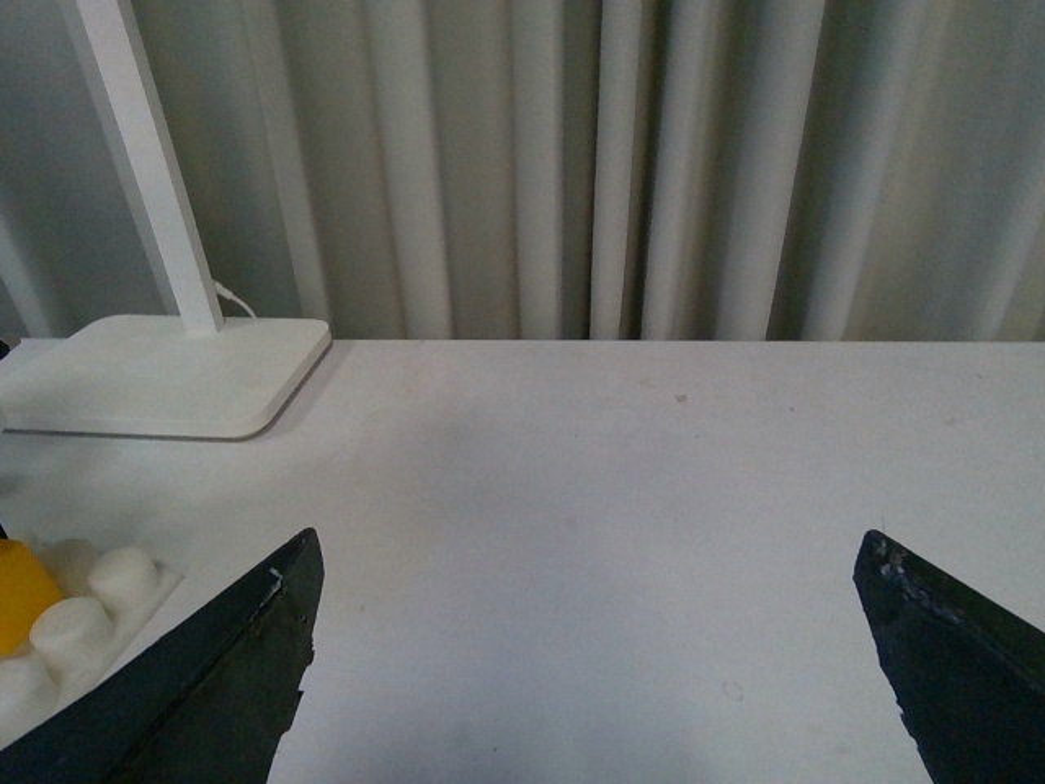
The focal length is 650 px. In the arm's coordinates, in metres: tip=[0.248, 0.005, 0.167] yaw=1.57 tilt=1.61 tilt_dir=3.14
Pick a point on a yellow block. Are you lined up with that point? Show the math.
Yellow block: pixel (30, 592)
Going straight down, the gripper lands: below the image
Offset right in the image ≈ -0.219 m
Offset up in the image ≈ 0.123 m
Image right, in the arm's axes = (cos(yaw), sin(yaw)) = (cos(1.57), sin(1.57)) = (0.001, 1.000)
Image up, in the arm's axes = (-sin(yaw), cos(yaw)) = (-1.000, 0.001)
Move = offset right × image right + offset up × image up = -0.219 × (0.001, 1.000) + 0.123 × (-1.000, 0.001) = (-0.123, -0.219) m
Target = tip + move = (0.248, 0.005) + (-0.123, -0.219) = (0.125, -0.214) m
Distance to move = √((-0.123)² + (-0.219)²) = 0.251 m
Lined up (within 0.02 m)? 0.251 ≥ 0.02, so no
